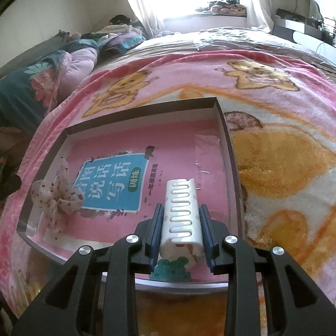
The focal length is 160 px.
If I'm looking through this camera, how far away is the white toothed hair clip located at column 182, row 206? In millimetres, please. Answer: I'd estimate 110 millimetres.
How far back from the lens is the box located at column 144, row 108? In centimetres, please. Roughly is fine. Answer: 24 centimetres from the camera.
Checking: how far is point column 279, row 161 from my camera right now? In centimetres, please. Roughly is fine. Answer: Around 16 centimetres.
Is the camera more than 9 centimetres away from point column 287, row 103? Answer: yes
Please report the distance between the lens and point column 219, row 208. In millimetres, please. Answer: The depth is 145 millimetres.
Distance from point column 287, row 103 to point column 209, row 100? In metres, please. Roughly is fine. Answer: About 0.16 metres apart.
